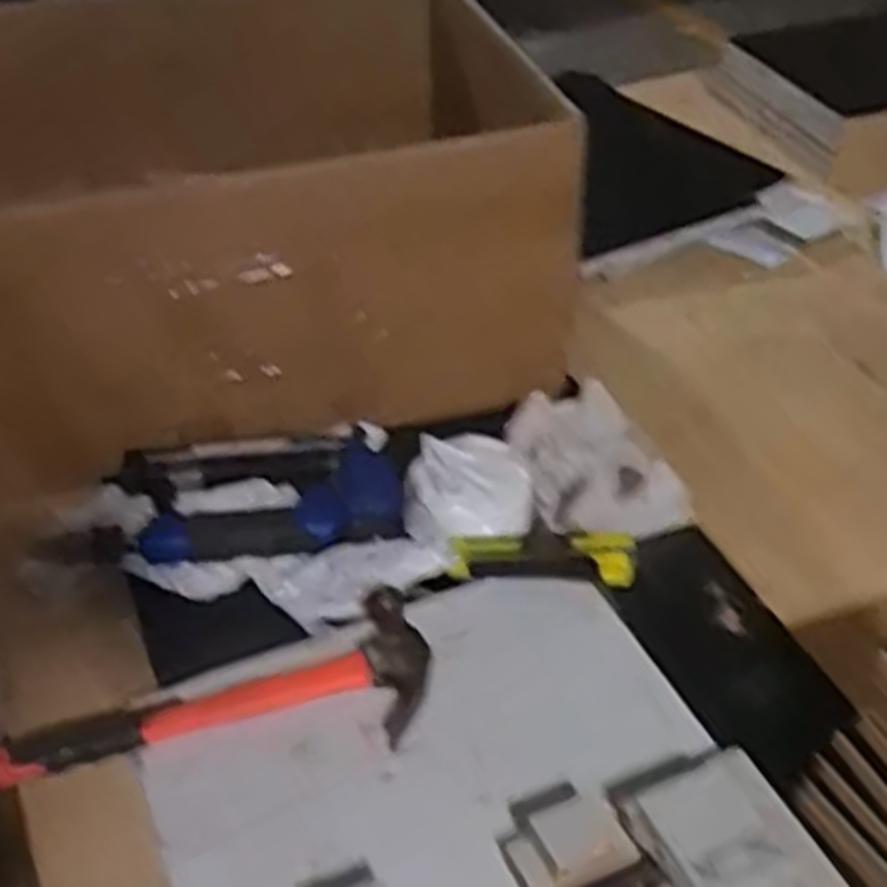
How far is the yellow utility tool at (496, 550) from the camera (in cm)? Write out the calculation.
Edges: (453, 551), (636, 561)
Actual size parallel to the image plane ≈ 11.7 cm
Size in pixels = √((636 − 453)² + (561 − 551)²) = 183 px
Focal length ≈ 1120 px
Depth = focal length × actual size ÷ size in pixels = 1120 × 11.7 ÷ 183 = 71.6 cm
